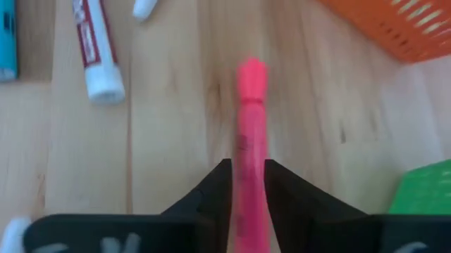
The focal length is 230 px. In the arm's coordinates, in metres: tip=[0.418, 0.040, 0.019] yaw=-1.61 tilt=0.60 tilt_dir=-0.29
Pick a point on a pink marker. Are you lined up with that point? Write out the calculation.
Pink marker: pixel (250, 169)
Where the gripper would land, going straight down: (238, 168)
Offset right in the image ≈ 0.006 m
Offset up in the image ≈ -0.001 m
Image right, in the arm's axes = (cos(yaw), sin(yaw)) = (cos(-1.61), sin(-1.61)) = (-0.039, -0.999)
Image up, in the arm's axes = (-sin(yaw), cos(yaw)) = (0.999, -0.039)
Move = offset right * image right + offset up * image up = 0.006 * (-0.039, -0.999) + (-0.001) * (0.999, -0.039) = (-0.001, -0.006) m
Goal = tip + move = (0.418, 0.040) + (-0.001, -0.006) = (0.417, 0.034) m
Length of the move = sqrt((-0.001)^2 + (-0.006)^2) = 0.006 m
Lined up (within 0.02 m)? 0.006 < 0.02, so yes
